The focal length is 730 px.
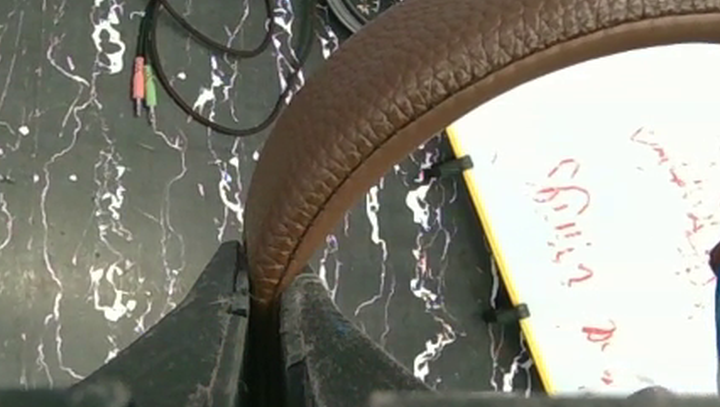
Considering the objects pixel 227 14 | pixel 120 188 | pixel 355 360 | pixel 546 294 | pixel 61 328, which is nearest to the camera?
pixel 355 360

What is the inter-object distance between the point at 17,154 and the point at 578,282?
19.68 inches

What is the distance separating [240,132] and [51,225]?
0.576 ft

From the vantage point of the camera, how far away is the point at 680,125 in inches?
26.05

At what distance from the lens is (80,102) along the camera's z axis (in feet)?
1.748

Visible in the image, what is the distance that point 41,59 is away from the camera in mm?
522

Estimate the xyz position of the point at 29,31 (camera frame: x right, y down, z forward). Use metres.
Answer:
(-0.248, -0.129, 0.519)

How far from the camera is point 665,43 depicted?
11.1 centimetres

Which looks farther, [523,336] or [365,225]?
[523,336]

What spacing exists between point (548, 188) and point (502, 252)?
74 mm

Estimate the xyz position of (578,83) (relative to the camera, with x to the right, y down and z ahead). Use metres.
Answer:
(0.194, -0.108, 0.677)

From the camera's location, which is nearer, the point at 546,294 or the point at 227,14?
the point at 227,14

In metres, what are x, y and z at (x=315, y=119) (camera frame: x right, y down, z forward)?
(-0.007, -0.013, 0.115)

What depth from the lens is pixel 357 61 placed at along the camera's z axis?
0.377 feet

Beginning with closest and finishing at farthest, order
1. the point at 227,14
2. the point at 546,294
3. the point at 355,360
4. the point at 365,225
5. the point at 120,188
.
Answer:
the point at 355,360, the point at 120,188, the point at 227,14, the point at 365,225, the point at 546,294

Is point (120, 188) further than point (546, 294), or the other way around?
point (546, 294)

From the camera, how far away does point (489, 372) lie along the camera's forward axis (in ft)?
2.367

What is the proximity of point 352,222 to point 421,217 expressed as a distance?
0.081m

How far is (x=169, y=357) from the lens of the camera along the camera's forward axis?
0.087 m

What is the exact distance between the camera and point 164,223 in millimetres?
556

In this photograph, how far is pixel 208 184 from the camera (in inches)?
22.98

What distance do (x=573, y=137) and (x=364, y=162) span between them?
0.609m

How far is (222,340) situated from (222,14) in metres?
0.564
